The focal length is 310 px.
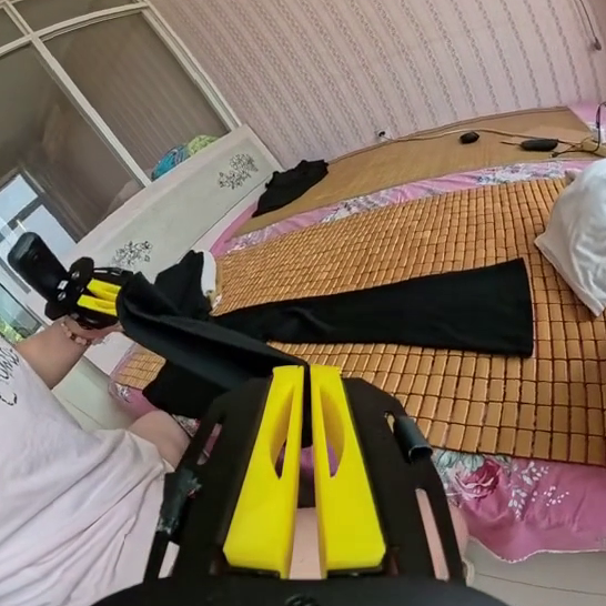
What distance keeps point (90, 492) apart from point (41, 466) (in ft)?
0.212

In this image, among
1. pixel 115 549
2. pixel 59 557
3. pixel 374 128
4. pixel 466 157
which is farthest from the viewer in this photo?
pixel 374 128

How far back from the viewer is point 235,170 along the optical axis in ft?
6.667

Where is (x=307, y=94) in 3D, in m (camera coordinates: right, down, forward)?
(0.031, -1.391, 1.874)

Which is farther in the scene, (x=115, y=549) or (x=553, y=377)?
(x=553, y=377)

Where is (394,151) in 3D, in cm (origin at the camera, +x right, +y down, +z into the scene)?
(48.3, -83.4, 158.0)

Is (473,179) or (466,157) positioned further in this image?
(466,157)

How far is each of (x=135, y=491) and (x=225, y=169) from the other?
203.7 cm

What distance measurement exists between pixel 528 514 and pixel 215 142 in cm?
232.2

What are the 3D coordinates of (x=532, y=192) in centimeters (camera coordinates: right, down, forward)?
(61.1, -32.9, 70.0)

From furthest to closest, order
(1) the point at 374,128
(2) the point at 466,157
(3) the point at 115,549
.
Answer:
(1) the point at 374,128, (2) the point at 466,157, (3) the point at 115,549

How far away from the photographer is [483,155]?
3.379 feet

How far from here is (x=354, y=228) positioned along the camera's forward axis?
3.433 feet

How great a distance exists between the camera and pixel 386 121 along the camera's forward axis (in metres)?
1.795

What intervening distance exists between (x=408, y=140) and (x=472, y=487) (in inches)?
71.10

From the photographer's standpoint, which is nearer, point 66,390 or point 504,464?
point 504,464

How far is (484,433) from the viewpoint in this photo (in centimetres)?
34.0

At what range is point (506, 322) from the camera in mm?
448

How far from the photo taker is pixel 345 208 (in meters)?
1.232

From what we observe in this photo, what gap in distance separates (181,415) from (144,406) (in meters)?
0.309

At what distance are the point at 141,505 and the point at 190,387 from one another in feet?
1.701

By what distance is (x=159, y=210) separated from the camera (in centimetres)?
162.6

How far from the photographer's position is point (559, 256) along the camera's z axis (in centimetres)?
45.5
